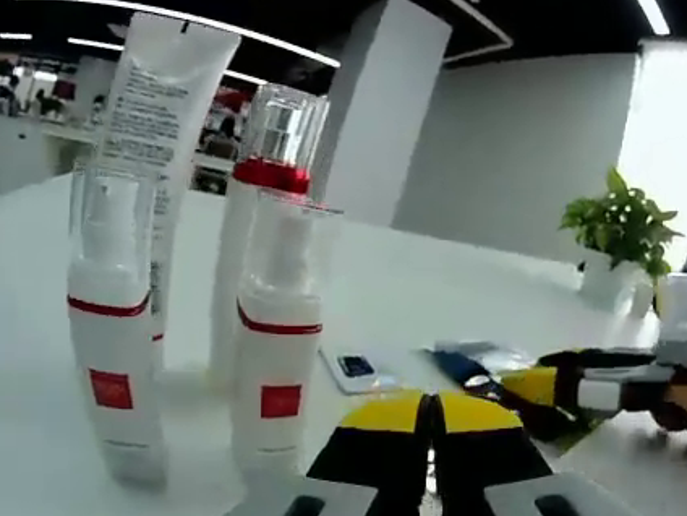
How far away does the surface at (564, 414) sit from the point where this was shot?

20.8 cm

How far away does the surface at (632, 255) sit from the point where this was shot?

67.4 cm

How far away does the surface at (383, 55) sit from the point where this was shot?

245.9 cm

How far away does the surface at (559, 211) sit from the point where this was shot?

218.0 cm

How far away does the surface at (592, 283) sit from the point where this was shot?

75.8 cm

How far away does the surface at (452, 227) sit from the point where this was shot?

313.1 cm

